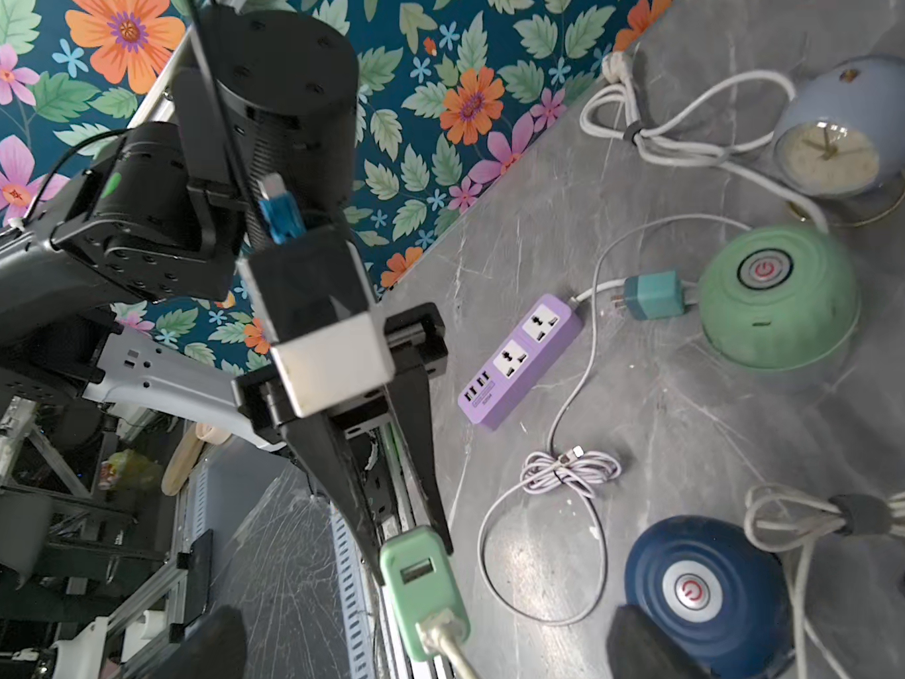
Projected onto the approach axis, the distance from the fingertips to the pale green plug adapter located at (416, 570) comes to 6 cm.
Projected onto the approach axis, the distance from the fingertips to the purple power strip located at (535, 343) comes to 39 cm.
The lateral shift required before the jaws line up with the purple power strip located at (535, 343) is 13 cm to the right.
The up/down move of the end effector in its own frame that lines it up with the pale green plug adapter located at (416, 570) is 6 cm down.
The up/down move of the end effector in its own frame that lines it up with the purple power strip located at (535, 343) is 10 cm down.
